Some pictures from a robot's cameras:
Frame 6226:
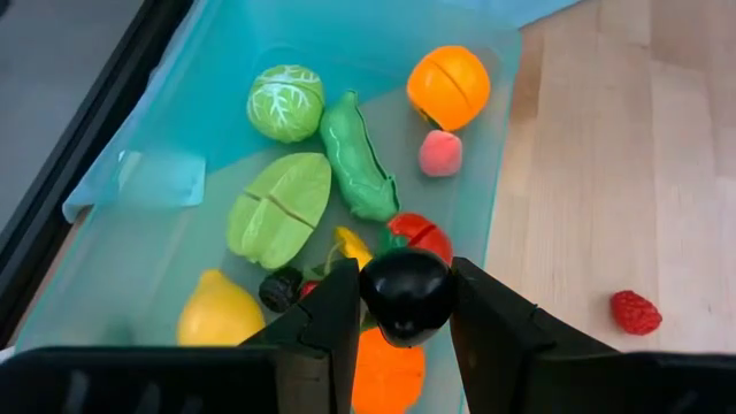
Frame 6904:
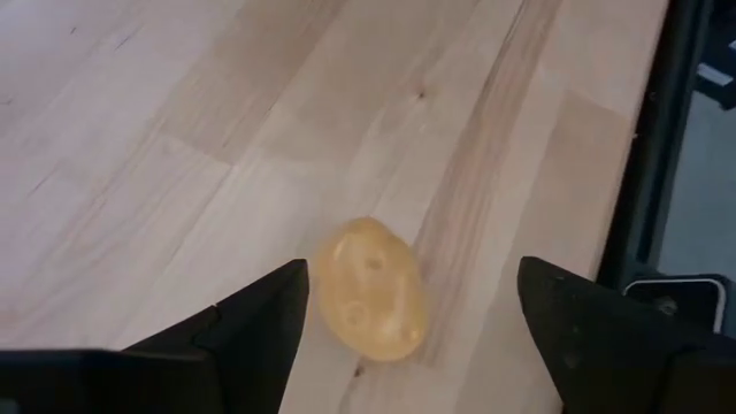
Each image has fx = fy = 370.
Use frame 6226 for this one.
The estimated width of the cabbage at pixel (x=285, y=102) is 46mm.
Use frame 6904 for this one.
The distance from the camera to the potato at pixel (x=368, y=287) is 140mm.
